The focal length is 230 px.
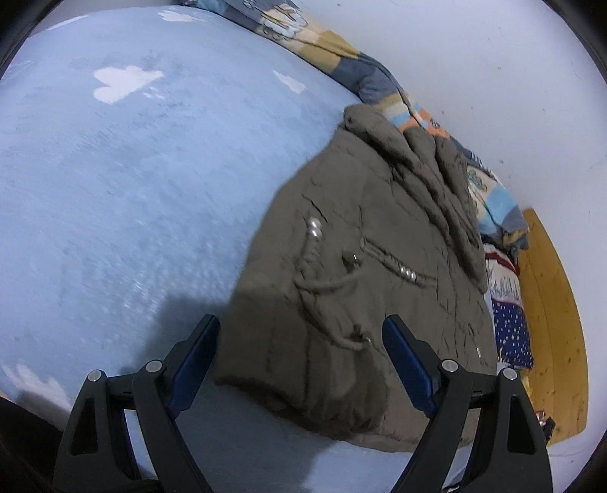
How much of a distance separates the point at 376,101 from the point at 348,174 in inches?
21.40

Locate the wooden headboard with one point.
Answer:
(549, 322)

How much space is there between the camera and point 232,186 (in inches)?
6.75

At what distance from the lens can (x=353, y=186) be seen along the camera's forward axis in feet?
0.700

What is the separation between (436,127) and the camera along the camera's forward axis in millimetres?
648

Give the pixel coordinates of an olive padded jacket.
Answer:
(364, 265)

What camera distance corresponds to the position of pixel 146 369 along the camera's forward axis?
6.2cm

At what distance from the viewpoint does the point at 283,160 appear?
8.74 inches

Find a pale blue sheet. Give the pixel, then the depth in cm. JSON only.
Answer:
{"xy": [125, 182], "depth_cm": 12.0}

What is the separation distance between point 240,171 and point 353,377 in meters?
0.175

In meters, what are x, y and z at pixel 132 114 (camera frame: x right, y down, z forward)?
(-0.152, -0.126, 0.139)

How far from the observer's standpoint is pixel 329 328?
0.401 feet

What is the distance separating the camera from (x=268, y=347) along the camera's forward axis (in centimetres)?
9.9

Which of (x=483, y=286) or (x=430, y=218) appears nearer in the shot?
(x=430, y=218)

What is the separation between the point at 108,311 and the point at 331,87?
0.630 meters

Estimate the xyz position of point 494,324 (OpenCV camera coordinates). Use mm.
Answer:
(663, 239, 573)

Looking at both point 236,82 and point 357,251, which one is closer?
point 357,251

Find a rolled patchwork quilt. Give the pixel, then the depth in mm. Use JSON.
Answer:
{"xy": [334, 57], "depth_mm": 479}

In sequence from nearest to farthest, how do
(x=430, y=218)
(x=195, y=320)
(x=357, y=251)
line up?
(x=195, y=320) < (x=357, y=251) < (x=430, y=218)

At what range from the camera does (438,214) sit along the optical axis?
319 mm

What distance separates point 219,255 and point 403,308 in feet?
0.547
